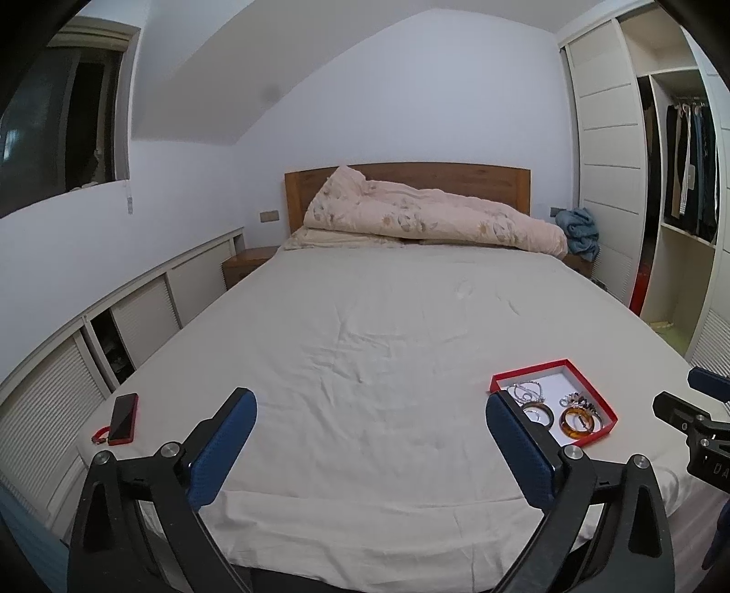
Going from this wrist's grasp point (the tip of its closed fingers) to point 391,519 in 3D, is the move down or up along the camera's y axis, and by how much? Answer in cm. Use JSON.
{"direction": "down", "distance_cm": 23.1}

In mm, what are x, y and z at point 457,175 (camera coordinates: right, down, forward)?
(589, -943, 1665)

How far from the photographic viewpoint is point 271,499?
0.315m

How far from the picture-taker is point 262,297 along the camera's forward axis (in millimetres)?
1005

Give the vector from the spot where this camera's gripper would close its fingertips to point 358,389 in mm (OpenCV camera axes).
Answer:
(-24, 112, 402)

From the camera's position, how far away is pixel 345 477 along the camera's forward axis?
35.6 centimetres

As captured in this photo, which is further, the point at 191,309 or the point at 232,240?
the point at 232,240

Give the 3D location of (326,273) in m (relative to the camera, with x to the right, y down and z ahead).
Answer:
(-0.192, -0.176, 1.185)

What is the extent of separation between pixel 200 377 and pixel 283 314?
35.1 centimetres

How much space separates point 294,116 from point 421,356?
1.944 m

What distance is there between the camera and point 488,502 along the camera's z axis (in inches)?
11.46

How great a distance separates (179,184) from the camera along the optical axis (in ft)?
4.006

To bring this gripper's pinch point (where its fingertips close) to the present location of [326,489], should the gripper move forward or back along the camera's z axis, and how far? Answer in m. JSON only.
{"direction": "forward", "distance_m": 0.206}

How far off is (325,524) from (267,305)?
0.768m

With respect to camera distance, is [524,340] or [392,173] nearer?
[524,340]

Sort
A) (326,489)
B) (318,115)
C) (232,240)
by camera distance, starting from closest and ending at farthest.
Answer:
(326,489) → (318,115) → (232,240)

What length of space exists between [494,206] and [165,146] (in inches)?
78.18

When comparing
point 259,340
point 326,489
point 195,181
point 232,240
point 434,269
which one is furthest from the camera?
point 232,240

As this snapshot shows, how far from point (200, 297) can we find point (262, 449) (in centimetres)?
154.8

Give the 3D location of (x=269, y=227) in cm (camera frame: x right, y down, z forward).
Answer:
(-79.5, -67.9, 202.1)

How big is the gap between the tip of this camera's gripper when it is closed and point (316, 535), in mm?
292

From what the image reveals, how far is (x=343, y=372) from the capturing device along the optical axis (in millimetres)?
579

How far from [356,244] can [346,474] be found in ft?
4.402

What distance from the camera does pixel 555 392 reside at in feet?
1.509

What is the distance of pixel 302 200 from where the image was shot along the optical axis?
186.1 centimetres

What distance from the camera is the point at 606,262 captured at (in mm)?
1350

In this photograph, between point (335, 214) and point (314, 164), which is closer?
point (335, 214)
